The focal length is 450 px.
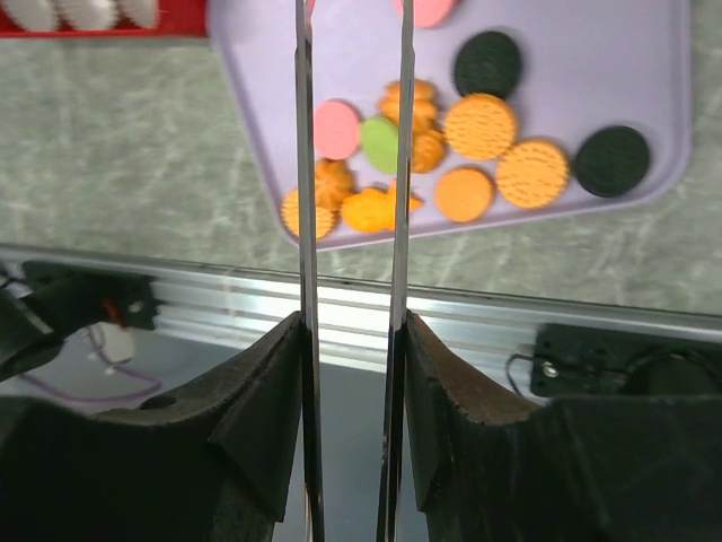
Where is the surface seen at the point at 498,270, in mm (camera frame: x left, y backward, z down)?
(-105, -361, 1)

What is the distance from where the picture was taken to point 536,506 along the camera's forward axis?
0.038 m

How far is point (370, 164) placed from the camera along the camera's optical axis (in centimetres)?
35.4

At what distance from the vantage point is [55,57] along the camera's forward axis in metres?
0.413

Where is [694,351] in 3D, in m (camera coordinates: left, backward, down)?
(-0.240, -0.324, 0.061)

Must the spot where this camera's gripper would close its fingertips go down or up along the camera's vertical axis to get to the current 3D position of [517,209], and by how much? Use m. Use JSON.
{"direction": "up", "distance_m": 0.063}

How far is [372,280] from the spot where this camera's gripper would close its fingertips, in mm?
256

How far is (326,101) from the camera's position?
13.53 inches

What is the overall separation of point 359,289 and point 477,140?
173mm

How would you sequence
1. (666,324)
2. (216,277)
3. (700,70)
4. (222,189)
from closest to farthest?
(700,70)
(666,324)
(222,189)
(216,277)

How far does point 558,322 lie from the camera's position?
0.361 metres

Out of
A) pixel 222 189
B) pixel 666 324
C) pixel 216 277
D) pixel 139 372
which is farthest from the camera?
pixel 139 372

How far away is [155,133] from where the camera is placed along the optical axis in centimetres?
41.4

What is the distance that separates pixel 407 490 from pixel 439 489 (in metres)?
0.485

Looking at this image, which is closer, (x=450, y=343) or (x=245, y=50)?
(x=245, y=50)

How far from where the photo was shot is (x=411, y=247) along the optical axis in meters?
0.378

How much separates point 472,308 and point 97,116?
39.9 cm

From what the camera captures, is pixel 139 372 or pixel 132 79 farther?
pixel 139 372

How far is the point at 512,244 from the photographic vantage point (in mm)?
348

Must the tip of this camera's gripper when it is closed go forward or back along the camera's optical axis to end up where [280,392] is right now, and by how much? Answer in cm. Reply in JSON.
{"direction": "back", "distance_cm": 4.3}

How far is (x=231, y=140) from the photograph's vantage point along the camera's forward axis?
0.390 meters

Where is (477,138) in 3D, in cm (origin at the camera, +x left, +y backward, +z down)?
(-7.5, -30.6, -9.0)

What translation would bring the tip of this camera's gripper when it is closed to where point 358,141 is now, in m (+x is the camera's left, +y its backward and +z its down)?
(0.003, -0.193, -0.117)

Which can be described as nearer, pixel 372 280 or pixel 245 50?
pixel 245 50

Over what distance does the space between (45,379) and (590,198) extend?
75.8cm

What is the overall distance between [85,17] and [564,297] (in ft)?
1.496

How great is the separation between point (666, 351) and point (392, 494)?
0.986 ft
